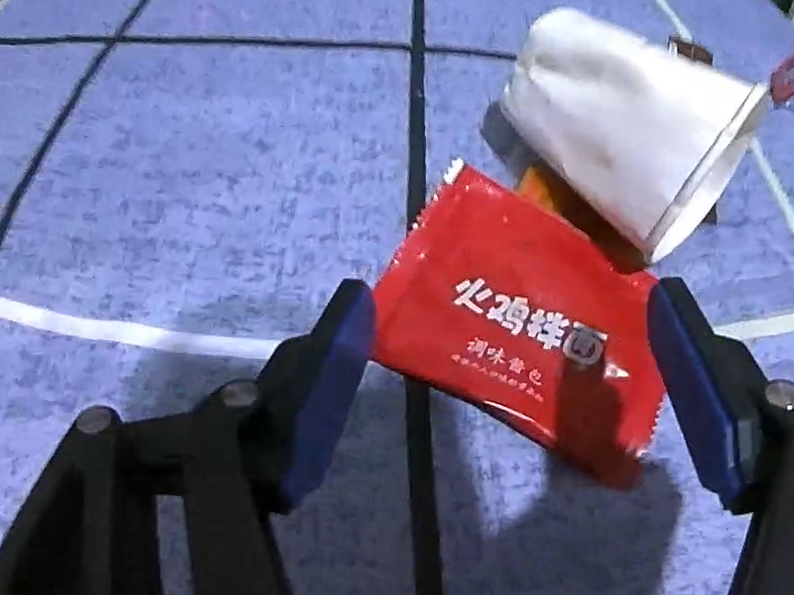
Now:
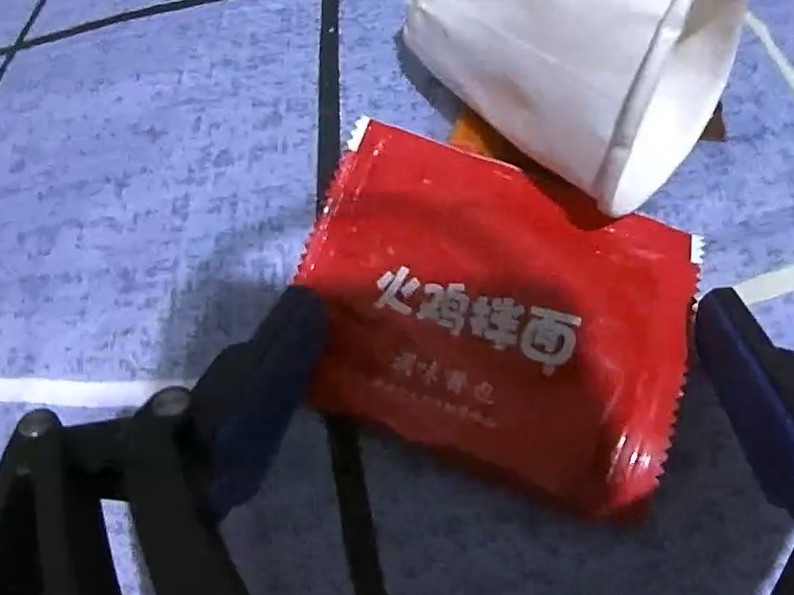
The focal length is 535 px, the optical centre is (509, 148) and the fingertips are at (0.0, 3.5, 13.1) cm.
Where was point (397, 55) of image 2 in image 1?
[481, 121]
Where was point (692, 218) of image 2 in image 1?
[685, 276]
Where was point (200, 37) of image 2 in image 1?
[304, 76]
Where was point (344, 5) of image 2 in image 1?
[427, 75]
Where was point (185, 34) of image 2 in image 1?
[290, 70]
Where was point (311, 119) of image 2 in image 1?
[402, 160]
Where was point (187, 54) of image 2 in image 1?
[292, 86]
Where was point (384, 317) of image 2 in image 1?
[461, 313]
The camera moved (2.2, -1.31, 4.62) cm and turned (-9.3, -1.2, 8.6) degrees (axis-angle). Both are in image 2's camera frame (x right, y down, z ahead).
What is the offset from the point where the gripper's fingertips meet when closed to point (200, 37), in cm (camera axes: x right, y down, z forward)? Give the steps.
Match in image 1: (304, 76)
Lens distortion: too large to triangulate
Depth by eye ≈ 17.1 cm
Right of the camera ≈ -11.4 cm
Down from the camera ≈ -4.1 cm
Offset = (right, down, depth) - fingertips = (-11.4, -4.1, 17.1) - (0.0, 3.5, 13.1) = (-11.4, -7.6, 4.0) cm
Would closing now pinch that exact spot? no
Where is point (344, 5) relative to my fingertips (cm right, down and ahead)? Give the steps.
Match in image 1: (427, 75)
Lens distortion: too large to triangulate
Depth by eye ≈ 18.6 cm
Right of the camera ≈ -6.1 cm
Down from the camera ≈ -5.3 cm
Offset = (right, down, depth) - fingertips = (-6.1, -5.3, 18.6) - (0.0, 3.5, 13.1) = (-6.1, -8.8, 5.5) cm
Would closing now pinch that exact spot? no
